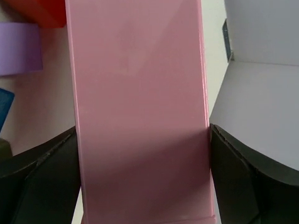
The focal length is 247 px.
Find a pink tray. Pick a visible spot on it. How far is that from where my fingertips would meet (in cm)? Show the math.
Where the fingertips would meet: pixel (148, 129), depth ~ 14.9 cm
Pink tray: pixel (137, 73), depth ~ 12.1 cm
Forward = object depth - fingertip depth = 12.1 - 14.9 = -2.8 cm
Right of the fingertips ~ -0.4 cm
Down from the fingertips ~ -3.1 cm
Straight-line distance = sqrt(forward**2 + right**2 + down**2) = sqrt((-2.8)**2 + (-0.4)**2 + (-3.1)**2) = 4.2 cm
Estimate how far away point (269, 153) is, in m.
0.508
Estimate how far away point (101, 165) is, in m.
0.122
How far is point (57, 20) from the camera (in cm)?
14.9
